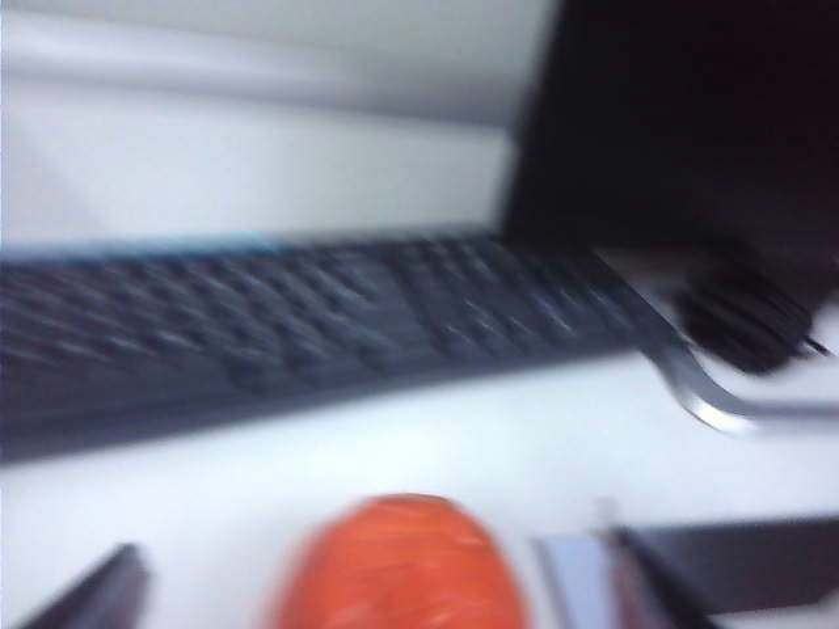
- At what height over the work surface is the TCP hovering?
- I'd estimate 118 millimetres.
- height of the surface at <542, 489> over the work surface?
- Its height is 0 millimetres.
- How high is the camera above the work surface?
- It's 204 millimetres up.
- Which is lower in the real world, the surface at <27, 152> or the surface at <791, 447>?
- It's the surface at <791, 447>.
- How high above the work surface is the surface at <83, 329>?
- Its height is 22 millimetres.
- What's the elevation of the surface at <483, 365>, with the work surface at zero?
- Its height is 17 millimetres.
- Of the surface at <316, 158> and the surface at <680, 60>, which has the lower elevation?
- The surface at <316, 158> is lower.
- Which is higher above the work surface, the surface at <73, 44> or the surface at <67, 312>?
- The surface at <73, 44> is higher.
